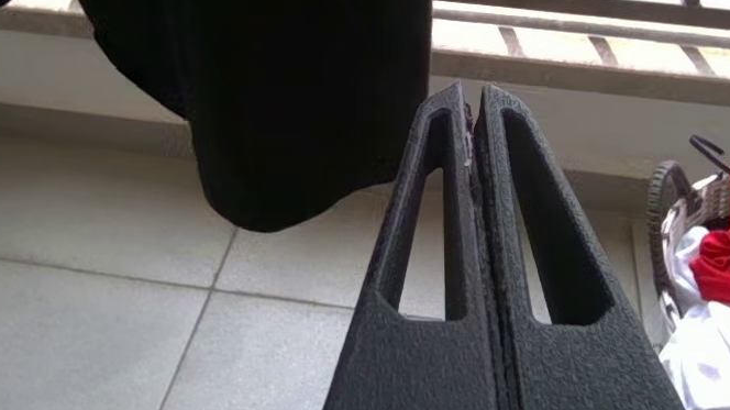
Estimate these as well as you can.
### Depth reading at the spot at pixel column 210, row 265?
1045 millimeters.

### Which has more distance from the camera: the spot at pixel column 41, row 281 or the spot at pixel column 52, row 124?
Looks like the spot at pixel column 52, row 124.

### I need to know if the spot at pixel column 206, row 330 is closer than 2000 millimeters to the camera. (yes/no)
yes

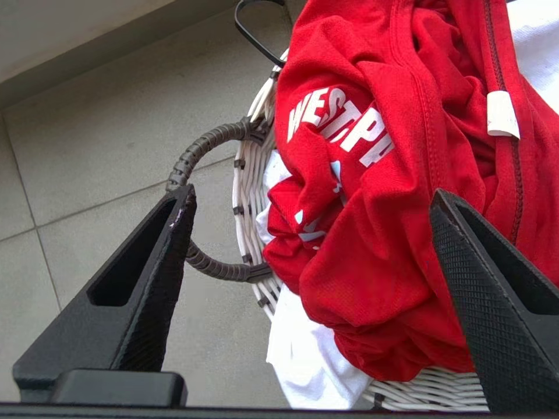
### Depth reading at the red shirt located at column 402, row 233?
182 millimeters.

### Which has more distance from the camera: the spot at pixel column 139, row 181 or the basket located at column 250, row 192?
Looks like the spot at pixel column 139, row 181.

### I need to know if the spot at pixel column 36, row 213 is closer than 360 millimeters to the camera. (yes/no)
no

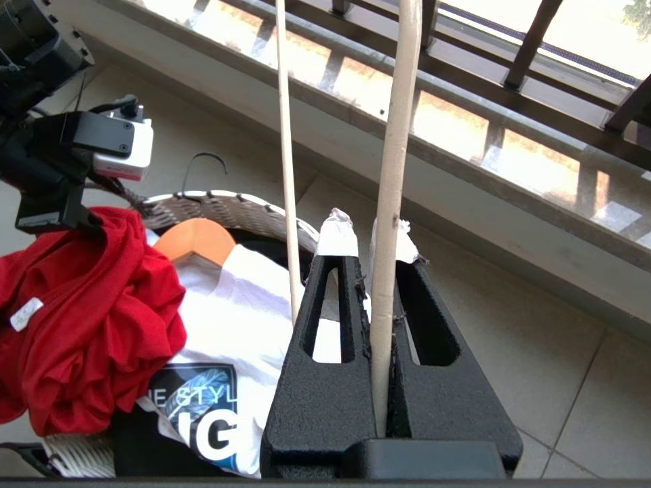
### Depth reading at the spot at pixel column 533, row 241?
646 millimeters.

### Which has more distance from the camera: the spot at pixel column 41, row 230 or the spot at pixel column 596, row 76?
Looks like the spot at pixel column 596, row 76.

### I need to know if the spot at pixel column 1, row 125 is closer than 500 millimeters to the camera. (yes/no)
yes

